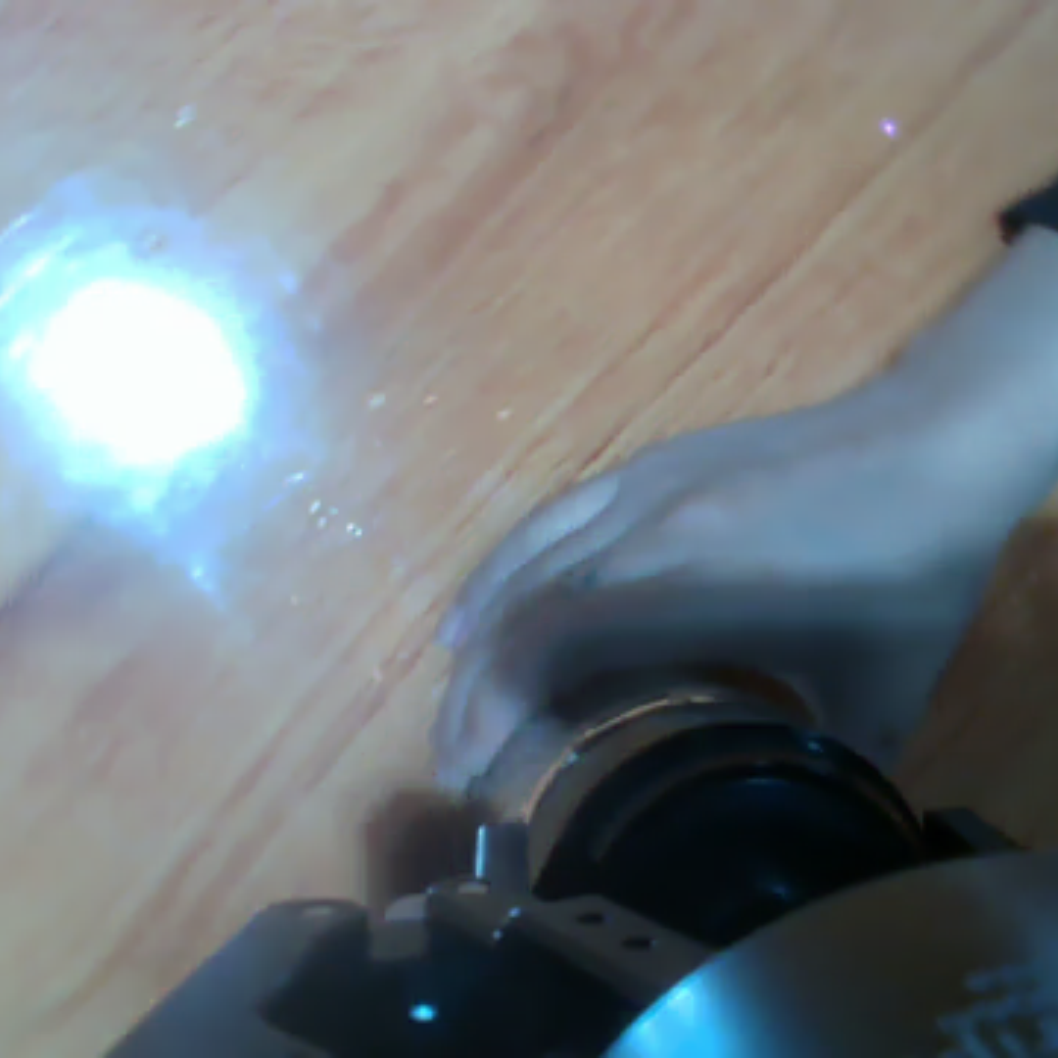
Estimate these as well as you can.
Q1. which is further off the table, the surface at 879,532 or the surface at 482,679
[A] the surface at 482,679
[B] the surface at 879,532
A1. [B] the surface at 879,532

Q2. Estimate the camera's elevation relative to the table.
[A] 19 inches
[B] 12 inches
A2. [B] 12 inches

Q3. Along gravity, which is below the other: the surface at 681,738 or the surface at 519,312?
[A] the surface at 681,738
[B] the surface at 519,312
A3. [B] the surface at 519,312

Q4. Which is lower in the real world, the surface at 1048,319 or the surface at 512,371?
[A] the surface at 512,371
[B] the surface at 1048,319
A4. [A] the surface at 512,371

